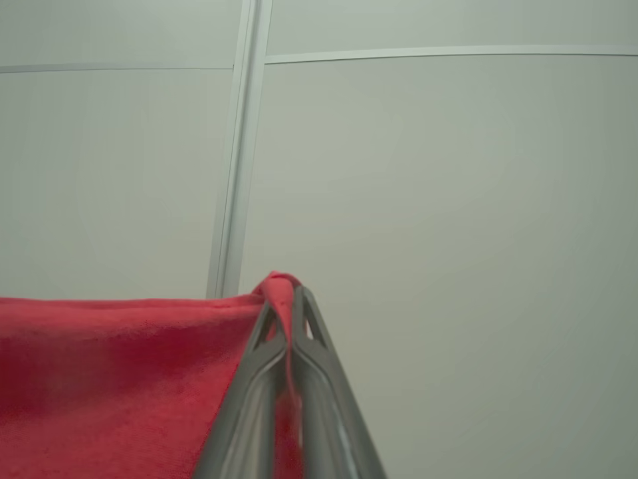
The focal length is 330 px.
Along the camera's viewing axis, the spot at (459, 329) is 59 cm out.
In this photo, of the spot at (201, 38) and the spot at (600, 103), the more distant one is the spot at (201, 38).
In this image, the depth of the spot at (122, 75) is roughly 75 cm.
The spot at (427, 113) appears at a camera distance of 67 cm.
